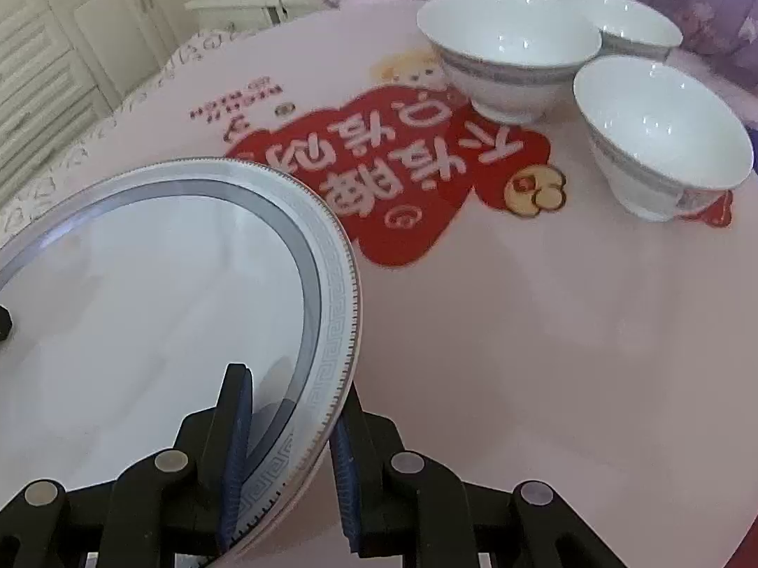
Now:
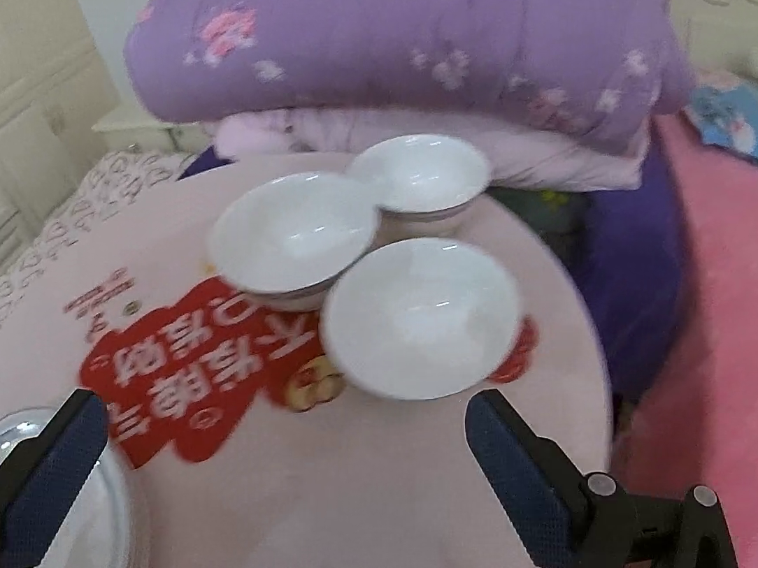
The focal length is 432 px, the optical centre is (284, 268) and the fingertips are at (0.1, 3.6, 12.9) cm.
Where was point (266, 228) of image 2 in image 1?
[473, 25]
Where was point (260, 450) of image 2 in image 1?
[487, 254]
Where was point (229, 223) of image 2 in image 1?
[434, 12]
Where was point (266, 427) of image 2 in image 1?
[488, 230]
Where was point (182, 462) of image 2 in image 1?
[377, 265]
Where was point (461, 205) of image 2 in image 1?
[668, 49]
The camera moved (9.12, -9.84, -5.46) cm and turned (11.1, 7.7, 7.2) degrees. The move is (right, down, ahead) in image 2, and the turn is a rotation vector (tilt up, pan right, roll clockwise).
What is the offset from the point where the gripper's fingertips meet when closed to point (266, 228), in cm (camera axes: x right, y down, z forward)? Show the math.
In image 1: (473, 25)
Lens distortion: too large to triangulate
Depth ≈ 35.7 cm
Right of the camera = (x - centre x) * depth / focal length = (266 - 284) * 35.7 / 432 = -1.5 cm
Down from the camera = (y - centre y) * depth / focal length = (228 - 268) * 35.7 / 432 = -3.3 cm
From the fingertips = (right, down, depth) - fingertips = (-1.5, -3.3, 35.7) - (0.1, 3.6, 12.9) = (-1.6, -6.9, 22.8) cm
Is that point where the fingertips would close? no
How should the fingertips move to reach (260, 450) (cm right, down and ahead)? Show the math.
In image 1: (487, 254)
Lens distortion: too large to triangulate
Depth ≈ 27.0 cm
Right of the camera ≈ -1.6 cm
Down from the camera ≈ 12.2 cm
From the fingertips = (right, down, depth) - fingertips = (-1.6, 12.2, 27.0) - (0.1, 3.6, 12.9) = (-1.7, 8.6, 14.1) cm
Is that point where the fingertips would close? no
